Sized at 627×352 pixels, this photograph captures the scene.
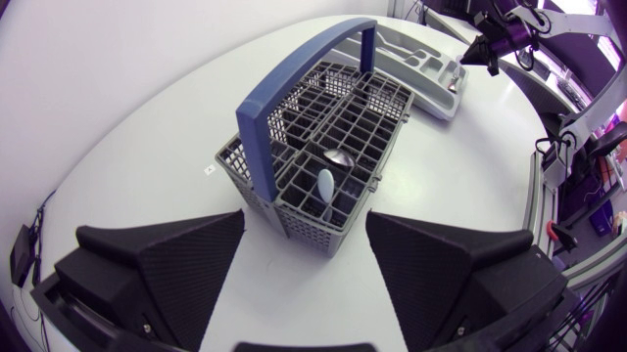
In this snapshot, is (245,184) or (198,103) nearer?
(245,184)

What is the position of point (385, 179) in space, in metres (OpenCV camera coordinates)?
(0.124, 0.031, 0.324)

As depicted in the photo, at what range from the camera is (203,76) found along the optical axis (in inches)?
21.11

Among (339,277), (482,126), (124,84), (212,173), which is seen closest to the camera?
(339,277)

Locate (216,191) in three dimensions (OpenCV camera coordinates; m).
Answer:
(-0.139, 0.050, 0.328)

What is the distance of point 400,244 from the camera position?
0.075m

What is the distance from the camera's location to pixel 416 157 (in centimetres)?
34.4

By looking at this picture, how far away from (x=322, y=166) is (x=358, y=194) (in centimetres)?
4.3

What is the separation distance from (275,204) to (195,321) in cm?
13.7

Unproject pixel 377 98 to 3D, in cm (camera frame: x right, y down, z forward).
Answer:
(9.3, -7.8, 26.5)

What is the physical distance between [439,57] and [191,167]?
0.682 m

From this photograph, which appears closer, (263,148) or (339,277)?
(263,148)

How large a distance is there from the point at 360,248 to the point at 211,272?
0.237 metres

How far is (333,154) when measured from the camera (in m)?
0.198

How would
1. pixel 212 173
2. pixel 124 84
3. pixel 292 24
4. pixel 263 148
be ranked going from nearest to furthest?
pixel 263 148 < pixel 212 173 < pixel 124 84 < pixel 292 24

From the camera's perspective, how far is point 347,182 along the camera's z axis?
0.198 metres

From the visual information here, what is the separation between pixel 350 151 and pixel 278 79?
109 mm

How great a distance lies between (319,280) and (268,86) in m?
0.229

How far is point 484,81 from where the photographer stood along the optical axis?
49.9cm

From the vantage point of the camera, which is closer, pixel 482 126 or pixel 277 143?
pixel 277 143

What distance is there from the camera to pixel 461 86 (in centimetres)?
42.0

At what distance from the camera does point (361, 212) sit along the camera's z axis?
296mm

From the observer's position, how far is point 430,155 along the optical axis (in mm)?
345
